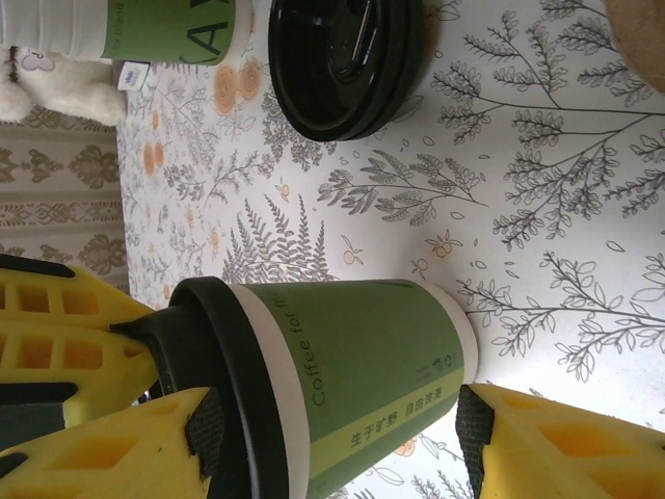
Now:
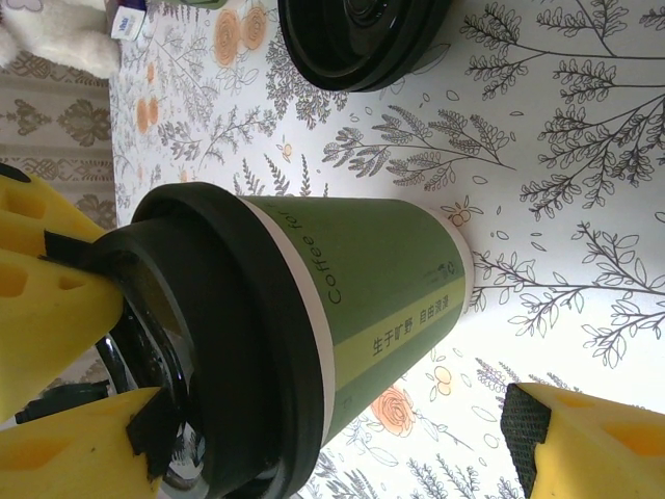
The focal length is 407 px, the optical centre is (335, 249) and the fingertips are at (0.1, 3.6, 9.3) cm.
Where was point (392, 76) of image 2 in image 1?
[374, 126]
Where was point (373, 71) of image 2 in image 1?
[357, 123]
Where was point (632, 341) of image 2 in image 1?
[598, 356]
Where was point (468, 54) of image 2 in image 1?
[439, 105]
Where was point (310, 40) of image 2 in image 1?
[299, 96]
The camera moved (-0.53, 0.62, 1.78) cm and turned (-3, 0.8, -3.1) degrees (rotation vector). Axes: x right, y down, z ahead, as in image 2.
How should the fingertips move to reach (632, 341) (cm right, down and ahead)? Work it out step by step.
Match in image 1: (598, 356)
Lens distortion: small
Corrected for the turn = (598, 356) rotated by (3, -0.8, 3.1) degrees = (581, 346)
Disparity in x = 581 - 632 = -51 px
Pixels from centre = 581 - 335 = 246 px
Depth = (focal length × move right - pixels from centre × move ahead) / disparity = (407 × (-0.53) - 246 × 1.78) / (-51) = (-215.71 - 437.88) / (-51) = -653.59 / (-51) = 12.8 cm
Right of the camera ≈ 9.5 cm
Down from the camera ≈ 2.9 cm
Offset = (right, down, depth) - fingertips = (9.5, 2.9, 12.8) - (0.1, 3.6, 9.3) = (9.4, -0.7, 3.5) cm
Would the fingertips close on that exact spot? no
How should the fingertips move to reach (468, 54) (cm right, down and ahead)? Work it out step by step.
Match in image 1: (439, 105)
Lens distortion: small
Corrected for the turn = (439, 105) rotated by (3, -0.8, 3.1) degrees = (443, 87)
Disparity in y = 87 - 54 = 33 px
Pixels from centre = 87 - 249 = -162 px
Depth = (focal length × move down - pixels from centre × move ahead) / disparity = (407 × 0.62 - (-162) × 1.78) / 33 = (252.34 - (-288.36)) / 33 = 540.7 / 33 = 16.4 cm
Right of the camera = (x - centre x) × depth / focal length = (468 - 335) × 16.4 / 407 = 5.4 cm
Down from the camera = (y - centre y) × depth / focal length = (54 - 249) × 16.4 / 407 = -7.9 cm
Offset = (right, down, depth) - fingertips = (5.4, -7.9, 16.4) - (0.1, 3.6, 9.3) = (5.3, -11.5, 7.1) cm
Would the fingertips close on that exact spot? no
